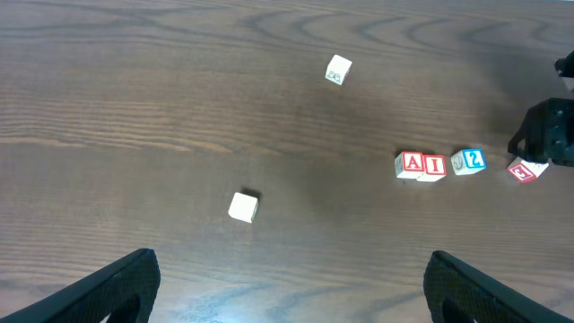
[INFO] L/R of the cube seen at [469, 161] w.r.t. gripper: right
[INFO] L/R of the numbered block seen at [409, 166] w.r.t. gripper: right
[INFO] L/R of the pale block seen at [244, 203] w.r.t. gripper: left
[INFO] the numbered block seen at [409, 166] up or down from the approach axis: down
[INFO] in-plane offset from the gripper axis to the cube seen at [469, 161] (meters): right: 0.254, down: 0.107
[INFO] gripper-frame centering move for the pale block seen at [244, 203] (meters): left: 0.059, down: 0.145
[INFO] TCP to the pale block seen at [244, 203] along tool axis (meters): 0.249
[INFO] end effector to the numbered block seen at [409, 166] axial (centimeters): 29.2
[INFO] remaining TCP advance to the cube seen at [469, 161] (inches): 11.7
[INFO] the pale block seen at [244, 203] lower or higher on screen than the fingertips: higher
